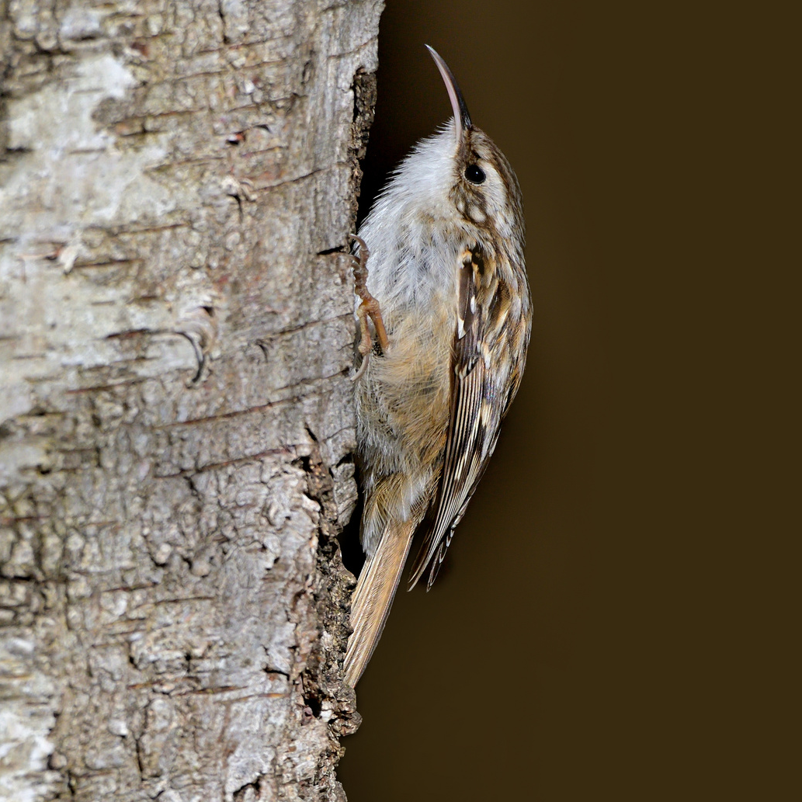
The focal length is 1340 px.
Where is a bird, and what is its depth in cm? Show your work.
Location: (432, 354)
Endpoints: (352, 685), (442, 59)
Apparent span = √((442 − 352)² + (685 − 59)²) = 632 px
Real span ≈ 11.7 cm
Depth = focal length × real span / apparent span = 1340 × 11.7 / 632 = 24.8 cm
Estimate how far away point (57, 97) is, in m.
0.151
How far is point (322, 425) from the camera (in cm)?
16.8
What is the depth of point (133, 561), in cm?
15.6
